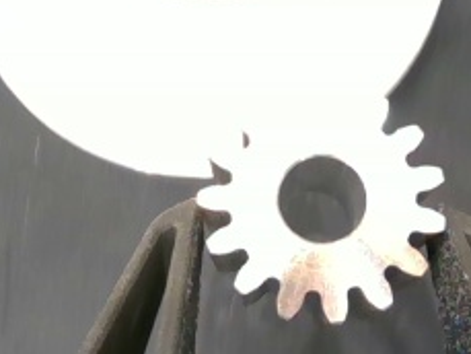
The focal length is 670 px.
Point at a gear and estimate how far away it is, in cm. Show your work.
Location: (303, 167)
Endpoints: (218, 230), (444, 220)
Size in the image = √((444 - 218)² + (230 - 220)²) = 226 px
Physical size ≈ 3.7 cm
Distance from the camera = focal length × physical size / size in the image = 670 × 3.7 / 226 = 11.0 cm
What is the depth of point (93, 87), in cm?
18.3
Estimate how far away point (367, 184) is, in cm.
11.0
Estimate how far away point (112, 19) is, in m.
0.184
